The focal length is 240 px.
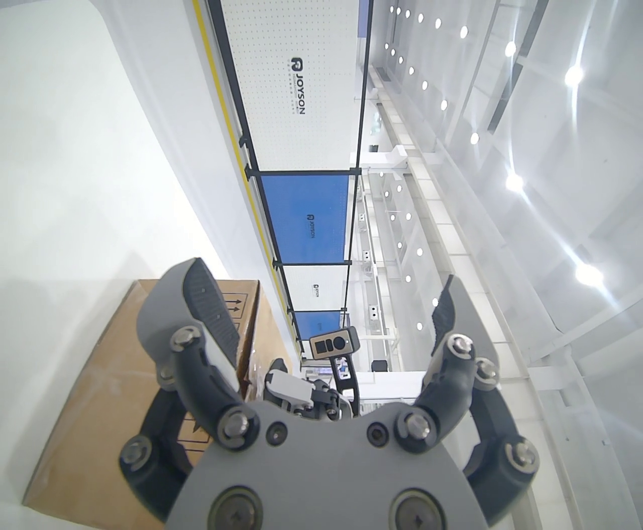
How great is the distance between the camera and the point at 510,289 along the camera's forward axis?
15.384 feet

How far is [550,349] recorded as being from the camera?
12.771ft

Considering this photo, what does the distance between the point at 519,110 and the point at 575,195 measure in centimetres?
189.1

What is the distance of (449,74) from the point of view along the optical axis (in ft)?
17.667

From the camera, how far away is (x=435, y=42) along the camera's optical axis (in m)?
5.664

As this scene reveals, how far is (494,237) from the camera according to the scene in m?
4.976

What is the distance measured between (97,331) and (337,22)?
214.8cm

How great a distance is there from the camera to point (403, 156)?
257.39 inches

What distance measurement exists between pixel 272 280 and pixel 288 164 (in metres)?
1.743

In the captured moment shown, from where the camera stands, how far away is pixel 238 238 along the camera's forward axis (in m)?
2.280

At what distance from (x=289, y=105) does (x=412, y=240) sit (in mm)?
5560

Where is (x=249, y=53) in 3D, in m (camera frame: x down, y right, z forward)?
(-1.527, -0.571, 1.653)

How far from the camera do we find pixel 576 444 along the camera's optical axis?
11.009 feet

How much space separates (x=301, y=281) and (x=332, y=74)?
107.24 inches

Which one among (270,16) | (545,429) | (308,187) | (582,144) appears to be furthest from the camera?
(545,429)

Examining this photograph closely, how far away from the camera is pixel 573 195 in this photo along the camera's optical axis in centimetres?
339.1

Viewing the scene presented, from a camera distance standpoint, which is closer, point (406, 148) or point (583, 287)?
point (583, 287)

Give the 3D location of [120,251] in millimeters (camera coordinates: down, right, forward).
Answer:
(-17, -248, 277)

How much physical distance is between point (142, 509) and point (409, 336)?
695.4cm

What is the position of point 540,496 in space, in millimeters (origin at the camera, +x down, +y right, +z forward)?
(3600, 3291, 3196)

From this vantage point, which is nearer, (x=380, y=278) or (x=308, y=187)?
(x=308, y=187)

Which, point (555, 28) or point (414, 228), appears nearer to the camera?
point (555, 28)

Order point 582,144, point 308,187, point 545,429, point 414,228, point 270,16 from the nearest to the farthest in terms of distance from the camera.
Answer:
point 270,16, point 308,187, point 582,144, point 545,429, point 414,228
